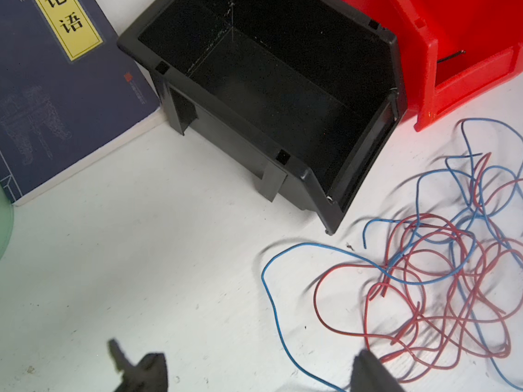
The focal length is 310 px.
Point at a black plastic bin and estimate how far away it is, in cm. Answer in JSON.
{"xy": [273, 67], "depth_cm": 28.0}
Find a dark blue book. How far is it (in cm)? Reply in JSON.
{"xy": [58, 98], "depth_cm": 24.7}
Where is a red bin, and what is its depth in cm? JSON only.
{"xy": [468, 7], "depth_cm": 28.6}
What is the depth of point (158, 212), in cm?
24.1
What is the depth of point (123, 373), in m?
0.211
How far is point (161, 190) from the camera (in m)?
0.245
